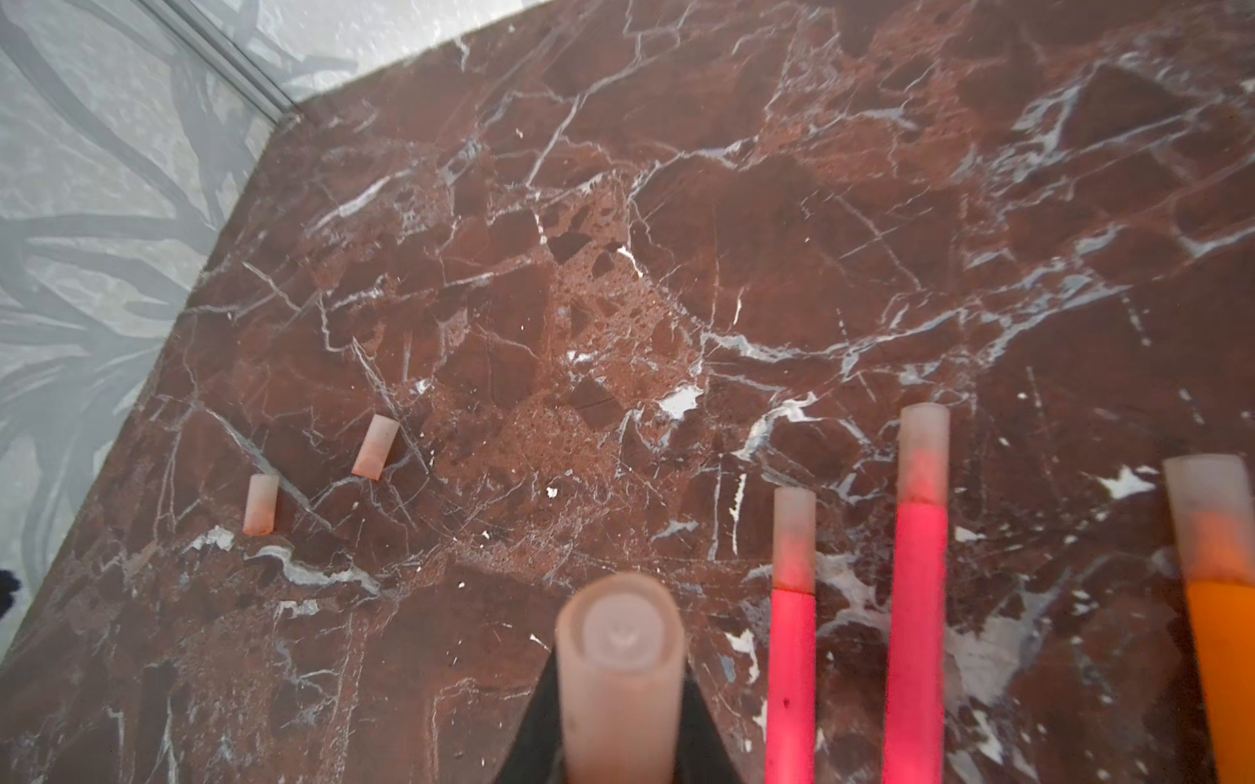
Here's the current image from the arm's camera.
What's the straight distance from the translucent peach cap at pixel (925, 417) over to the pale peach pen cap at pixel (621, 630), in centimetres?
about 16.1 cm
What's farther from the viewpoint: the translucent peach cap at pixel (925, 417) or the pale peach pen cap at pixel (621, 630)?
the translucent peach cap
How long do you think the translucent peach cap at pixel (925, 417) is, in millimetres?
about 35 mm
